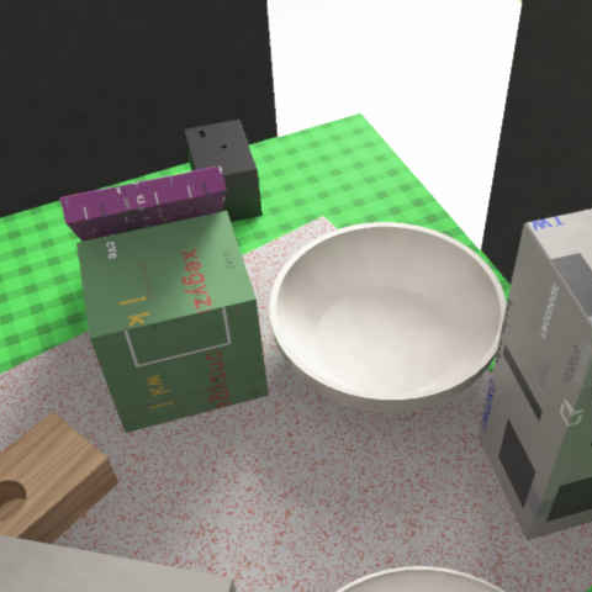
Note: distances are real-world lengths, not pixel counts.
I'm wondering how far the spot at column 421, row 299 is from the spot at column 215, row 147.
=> 197mm
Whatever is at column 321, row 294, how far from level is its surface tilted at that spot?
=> 34 degrees
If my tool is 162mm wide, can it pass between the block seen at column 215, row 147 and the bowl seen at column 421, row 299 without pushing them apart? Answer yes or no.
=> no
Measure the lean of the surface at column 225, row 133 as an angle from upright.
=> 90 degrees
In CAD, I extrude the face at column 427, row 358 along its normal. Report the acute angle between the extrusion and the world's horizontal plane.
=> 90 degrees
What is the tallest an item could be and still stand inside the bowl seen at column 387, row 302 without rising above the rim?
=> 34mm
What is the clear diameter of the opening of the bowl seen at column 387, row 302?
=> 141mm
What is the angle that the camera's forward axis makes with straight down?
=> 43 degrees
